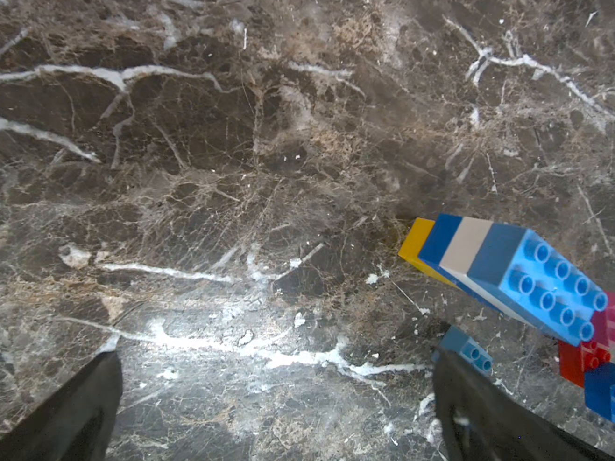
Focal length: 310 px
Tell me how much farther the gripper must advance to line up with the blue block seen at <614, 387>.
0.102 metres
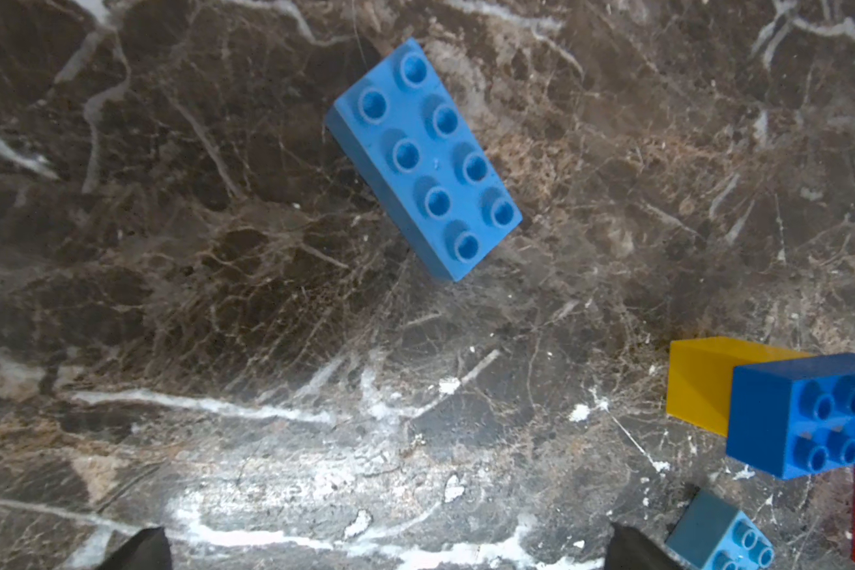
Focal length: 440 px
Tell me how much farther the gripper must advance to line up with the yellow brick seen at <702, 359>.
0.090 metres
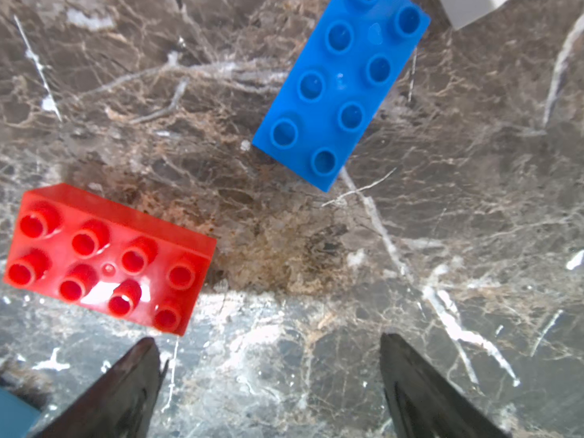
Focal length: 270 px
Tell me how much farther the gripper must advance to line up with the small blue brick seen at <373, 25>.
0.039 metres
